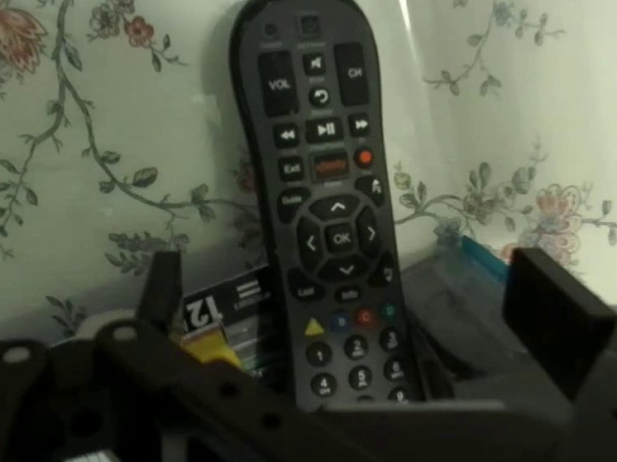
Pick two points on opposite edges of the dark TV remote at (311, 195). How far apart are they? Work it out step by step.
Actual size ≈ 4.5 cm
Edges: (258, 203), (386, 186)
Apparent size = sqrt((386 - 258)^2 + (203 - 186)^2) = 129 px
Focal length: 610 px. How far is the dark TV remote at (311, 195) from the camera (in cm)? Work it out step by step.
Depth = focal length * actual size / apparent size = 610 * 4.5 / 129 = 21.3 cm
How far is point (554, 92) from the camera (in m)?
0.245
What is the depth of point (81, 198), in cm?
22.3
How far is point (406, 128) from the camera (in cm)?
23.9
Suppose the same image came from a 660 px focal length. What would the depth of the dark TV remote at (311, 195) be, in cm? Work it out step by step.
Depth = focal length * actual size / apparent size = 660 * 4.5 / 129 = 23.0 cm
